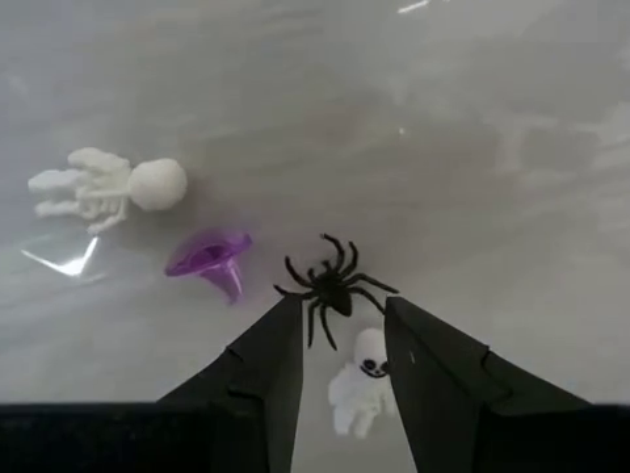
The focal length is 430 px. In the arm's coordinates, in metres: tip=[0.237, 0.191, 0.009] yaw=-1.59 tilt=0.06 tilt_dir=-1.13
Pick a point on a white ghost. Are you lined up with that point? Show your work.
White ghost: pixel (360, 386)
Where the gripper would land: (339, 290)
Error right in the picture ≈ 0.006 m
Error up in the picture ≈ -0.028 m
Picture right, in the arm's axes = (cos(yaw), sin(yaw)) = (cos(-1.59), sin(-1.59)) = (-0.019, -1.000)
Picture up, in the arm's axes = (-sin(yaw), cos(yaw)) = (1.000, -0.019)
Move = error right · picture right + error up · picture up = 0.006 · (-0.019, -1.000) + (-0.028) · (1.000, -0.019) = (-0.028, -0.005) m
Target = tip + move = (0.237, 0.191) + (-0.028, -0.005) = (0.209, 0.186) m
Distance to move = √((-0.028)² + (-0.005)²) = 0.028 m
Lined up (within 0.02 m)? 0.028 ≥ 0.02, so no
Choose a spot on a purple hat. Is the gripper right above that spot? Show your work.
Purple hat: pixel (211, 256)
Where the gripper would land: (339, 290)
Error right in the picture ≈ -0.035 m
Error up in the picture ≈ 0.011 m
Picture right, in the arm's axes = (cos(yaw), sin(yaw)) = (cos(-1.59), sin(-1.59)) = (-0.019, -1.000)
Picture up, in the arm's axes = (-sin(yaw), cos(yaw)) = (1.000, -0.019)
Move = error right · picture right + error up · picture up = -0.035 · (-0.019, -1.000) + 0.011 · (1.000, -0.019) = (0.012, 0.035) m
Target = tip + move = (0.237, 0.191) + (0.012, 0.035) = (0.249, 0.226) m
Distance to move = √(0.012² + 0.035²) = 0.037 m
Lined up (within 0.02 m)? 0.037 ≥ 0.02, so no
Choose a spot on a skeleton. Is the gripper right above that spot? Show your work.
Skeleton: pixel (106, 187)
Where the gripper would land: (339, 290)
Error right in the picture ≈ -0.060 m
Error up in the picture ≈ 0.033 m
Picture right, in the arm's axes = (cos(yaw), sin(yaw)) = (cos(-1.59), sin(-1.59)) = (-0.019, -1.000)
Picture up, in the arm's axes = (-sin(yaw), cos(yaw)) = (1.000, -0.019)
Move = error right · picture right + error up · picture up = -0.060 · (-0.019, -1.000) + 0.033 · (1.000, -0.019) = (0.034, 0.059) m
Target = tip + move = (0.237, 0.191) + (0.034, 0.059) = (0.271, 0.250) m
Distance to move = √(0.034² + 0.059²) = 0.068 m
Lined up (within 0.02 m)? 0.068 ≥ 0.02, so no
